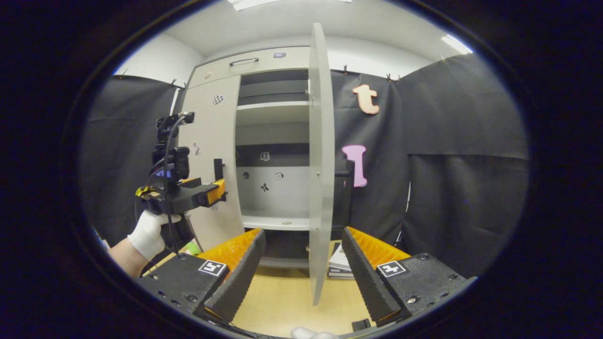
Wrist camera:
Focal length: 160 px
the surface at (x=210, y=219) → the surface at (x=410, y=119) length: 53 inches.
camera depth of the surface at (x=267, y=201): 31 inches.
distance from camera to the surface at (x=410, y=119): 33 inches.
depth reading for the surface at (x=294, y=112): 20 inches.
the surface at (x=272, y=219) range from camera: 23 inches.
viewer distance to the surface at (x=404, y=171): 37 inches.
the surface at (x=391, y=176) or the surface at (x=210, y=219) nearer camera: The surface at (x=210, y=219).
